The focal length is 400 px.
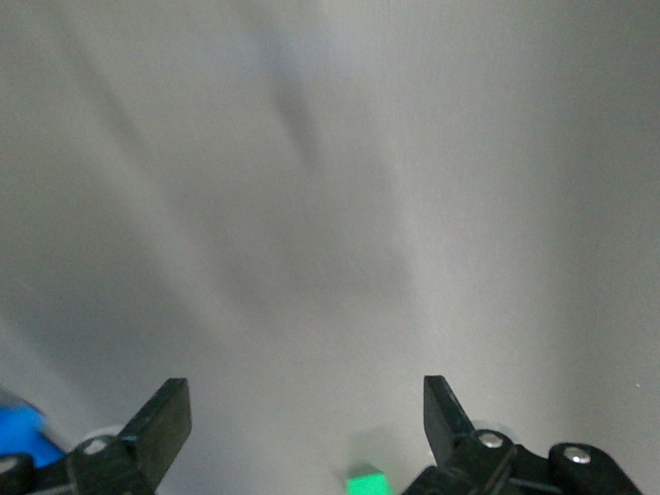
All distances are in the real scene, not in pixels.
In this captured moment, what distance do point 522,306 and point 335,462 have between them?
8.34 inches

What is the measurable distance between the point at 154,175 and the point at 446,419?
0.20 meters

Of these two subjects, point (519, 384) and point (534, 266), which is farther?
point (519, 384)

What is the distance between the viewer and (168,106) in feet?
0.68

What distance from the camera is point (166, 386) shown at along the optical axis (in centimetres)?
14.1

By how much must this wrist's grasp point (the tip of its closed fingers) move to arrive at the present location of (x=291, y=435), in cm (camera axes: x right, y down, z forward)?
(-2.5, 9.2, 17.0)

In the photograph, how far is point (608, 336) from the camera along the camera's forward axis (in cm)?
28.4

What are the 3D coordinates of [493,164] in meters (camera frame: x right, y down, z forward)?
(0.090, -0.049, 0.223)

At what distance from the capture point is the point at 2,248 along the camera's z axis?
0.25 meters

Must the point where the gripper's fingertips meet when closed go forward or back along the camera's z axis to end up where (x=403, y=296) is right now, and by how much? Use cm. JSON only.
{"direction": "forward", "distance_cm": 10.2}

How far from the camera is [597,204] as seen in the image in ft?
0.77

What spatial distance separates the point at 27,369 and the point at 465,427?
0.33 metres

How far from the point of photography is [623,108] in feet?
0.69

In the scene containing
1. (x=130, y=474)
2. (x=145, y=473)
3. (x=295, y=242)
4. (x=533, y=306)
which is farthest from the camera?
(x=533, y=306)

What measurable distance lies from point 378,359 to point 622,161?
19.6 cm

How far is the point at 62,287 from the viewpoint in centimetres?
26.2

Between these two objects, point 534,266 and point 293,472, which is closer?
point 534,266

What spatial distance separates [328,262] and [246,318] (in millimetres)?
72

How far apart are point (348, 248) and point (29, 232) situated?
0.20m

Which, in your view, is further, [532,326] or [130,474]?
[532,326]

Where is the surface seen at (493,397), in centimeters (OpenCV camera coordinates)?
(12.6, 11.5, 31.3)

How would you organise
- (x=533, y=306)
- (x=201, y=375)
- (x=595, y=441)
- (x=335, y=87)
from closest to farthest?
(x=335, y=87) → (x=533, y=306) → (x=201, y=375) → (x=595, y=441)

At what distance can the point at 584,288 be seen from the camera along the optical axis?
0.26m

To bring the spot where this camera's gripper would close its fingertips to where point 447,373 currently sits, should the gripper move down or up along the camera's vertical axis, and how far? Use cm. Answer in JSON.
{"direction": "down", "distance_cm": 3.0}

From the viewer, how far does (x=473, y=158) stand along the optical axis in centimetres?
22.1

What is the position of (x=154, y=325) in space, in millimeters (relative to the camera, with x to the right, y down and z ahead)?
(-125, 51, 277)

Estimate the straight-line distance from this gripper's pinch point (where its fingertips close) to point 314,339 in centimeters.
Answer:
12.0
